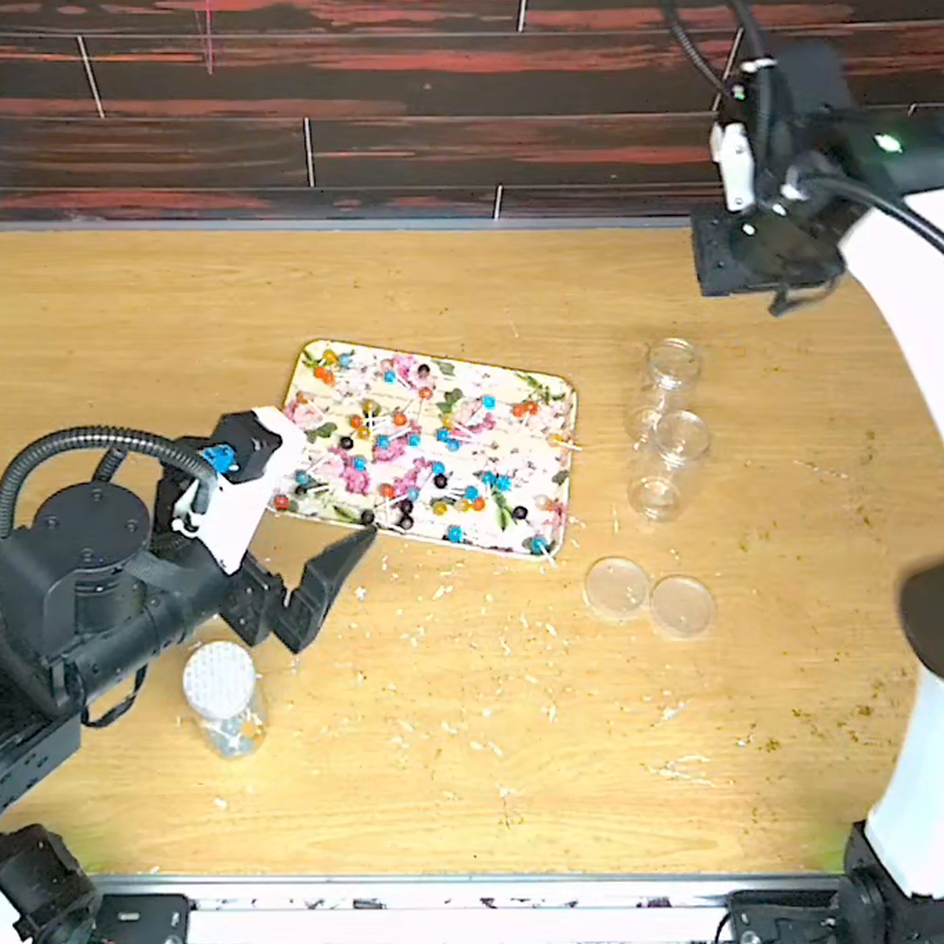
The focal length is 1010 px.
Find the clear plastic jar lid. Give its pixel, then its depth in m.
(616, 586), 0.934 m
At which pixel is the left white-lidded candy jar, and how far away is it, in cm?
(220, 681), 76.3 cm
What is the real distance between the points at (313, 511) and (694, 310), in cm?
49.1
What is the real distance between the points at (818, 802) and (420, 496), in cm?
41.6
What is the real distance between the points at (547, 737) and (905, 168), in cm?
54.4
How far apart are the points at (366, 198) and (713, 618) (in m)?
0.61
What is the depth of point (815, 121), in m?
0.62
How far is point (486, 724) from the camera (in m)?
0.86
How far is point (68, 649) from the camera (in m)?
0.51
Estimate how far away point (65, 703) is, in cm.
51.0
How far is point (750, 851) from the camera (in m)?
0.80
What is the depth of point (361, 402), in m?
1.05
